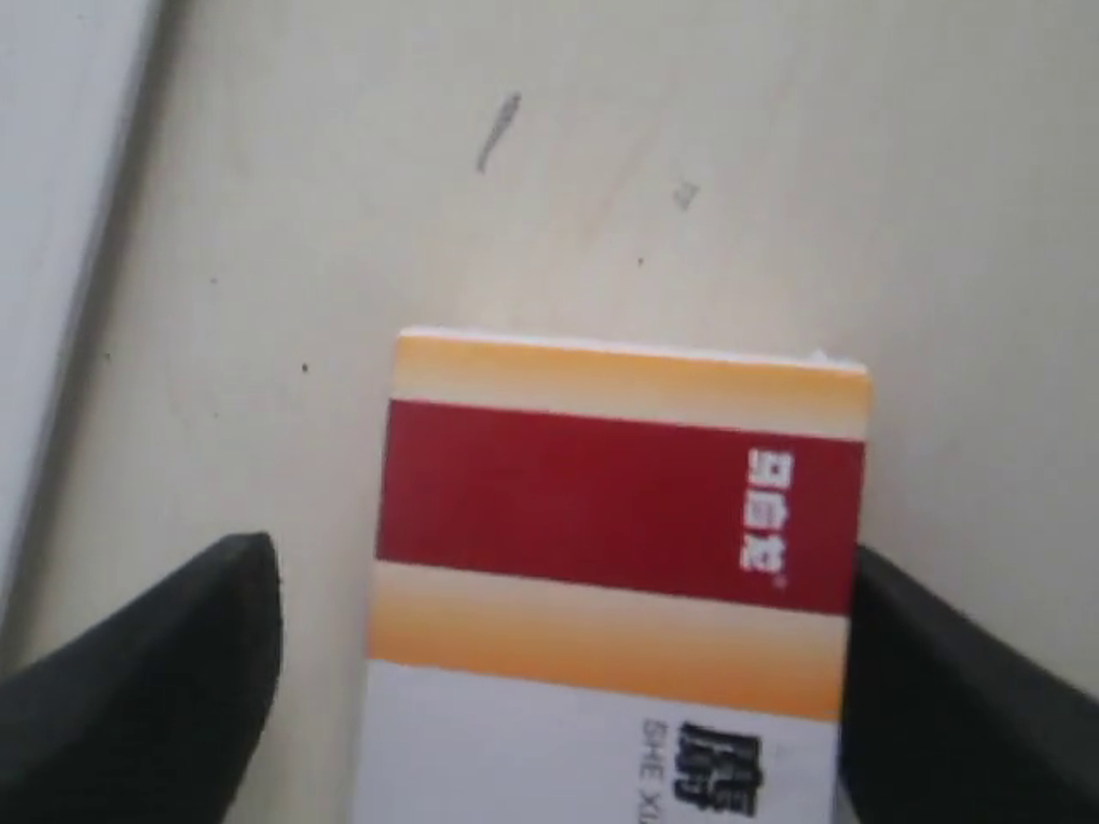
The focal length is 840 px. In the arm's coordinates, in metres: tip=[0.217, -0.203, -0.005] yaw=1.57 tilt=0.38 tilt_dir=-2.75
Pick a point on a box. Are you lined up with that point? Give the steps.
Box: pixel (619, 569)
Going straight down, the gripper lands at: (558, 599)
Offset right in the image ≈ 0.010 m
Offset up in the image ≈ 0.010 m
Image right, in the arm's axes = (cos(yaw), sin(yaw)) = (cos(1.57), sin(1.57)) = (0.001, 1.000)
Image up, in the arm's axes = (-sin(yaw), cos(yaw)) = (-1.000, 0.001)
Move = offset right · image right + offset up · image up = 0.010 · (0.001, 1.000) + 0.010 · (-1.000, 0.001) = (-0.010, 0.010) m
New position = tip + move = (0.217, -0.203) + (-0.010, 0.010) = (0.207, -0.193) m
Length of the move = √((-0.010)² + 0.010²) = 0.014 m
Lined up (within 0.02 m)? 0.014 < 0.02, so yes
